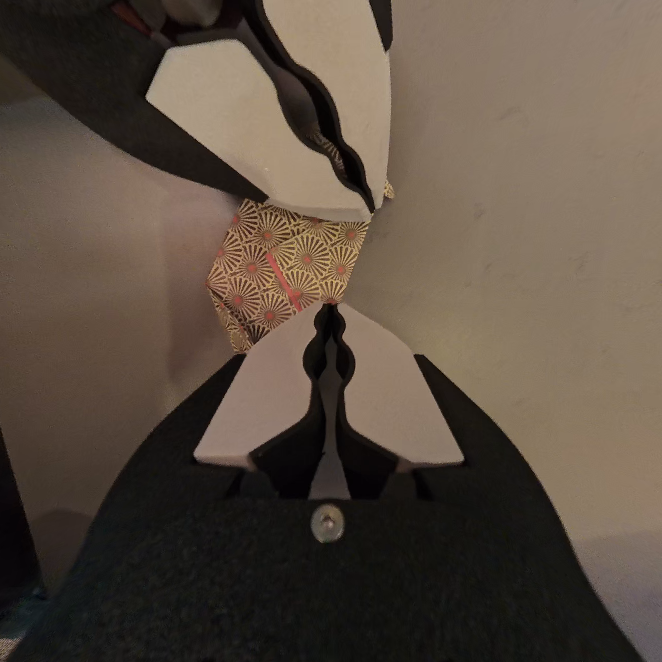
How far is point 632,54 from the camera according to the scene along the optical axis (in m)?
0.127

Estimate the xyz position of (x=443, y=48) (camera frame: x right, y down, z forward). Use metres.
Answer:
(0.053, -0.132, 0.130)

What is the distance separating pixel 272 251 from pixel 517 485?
5.00 inches

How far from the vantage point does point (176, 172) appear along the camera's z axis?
0.082 metres

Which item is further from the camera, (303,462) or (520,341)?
(520,341)

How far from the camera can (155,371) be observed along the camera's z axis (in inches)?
5.97

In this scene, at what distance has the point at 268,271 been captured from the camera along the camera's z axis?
0.471 feet

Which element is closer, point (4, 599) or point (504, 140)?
point (504, 140)

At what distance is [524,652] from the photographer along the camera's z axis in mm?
37

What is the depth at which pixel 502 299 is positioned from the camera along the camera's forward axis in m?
0.142

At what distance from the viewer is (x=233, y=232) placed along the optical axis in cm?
14.2

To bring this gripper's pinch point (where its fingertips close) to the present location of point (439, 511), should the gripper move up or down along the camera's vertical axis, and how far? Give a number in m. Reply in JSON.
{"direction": "down", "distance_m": 0.044}

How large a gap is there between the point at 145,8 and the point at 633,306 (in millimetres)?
217

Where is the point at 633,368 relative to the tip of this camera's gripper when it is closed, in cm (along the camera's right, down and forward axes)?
(15.7, 3.0, 0.1)

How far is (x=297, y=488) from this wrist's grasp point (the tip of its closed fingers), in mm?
102

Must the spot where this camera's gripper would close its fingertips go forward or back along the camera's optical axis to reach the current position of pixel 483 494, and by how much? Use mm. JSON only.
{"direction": "back", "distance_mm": 85}

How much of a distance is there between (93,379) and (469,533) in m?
0.187

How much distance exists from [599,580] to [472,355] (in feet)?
0.492

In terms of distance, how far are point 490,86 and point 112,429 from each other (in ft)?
0.861

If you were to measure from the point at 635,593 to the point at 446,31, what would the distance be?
31.2 cm

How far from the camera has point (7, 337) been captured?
0.497ft

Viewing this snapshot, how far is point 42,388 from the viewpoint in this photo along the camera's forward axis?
0.154 metres

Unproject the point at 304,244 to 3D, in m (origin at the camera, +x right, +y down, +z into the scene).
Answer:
(-0.013, -0.044, 0.141)

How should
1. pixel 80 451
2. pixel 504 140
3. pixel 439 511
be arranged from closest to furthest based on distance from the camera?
1. pixel 439 511
2. pixel 504 140
3. pixel 80 451

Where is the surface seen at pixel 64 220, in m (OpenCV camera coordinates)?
(-0.138, -0.057, 0.144)

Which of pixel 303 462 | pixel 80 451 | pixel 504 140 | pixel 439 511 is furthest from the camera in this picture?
pixel 80 451

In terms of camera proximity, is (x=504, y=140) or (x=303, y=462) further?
(x=504, y=140)
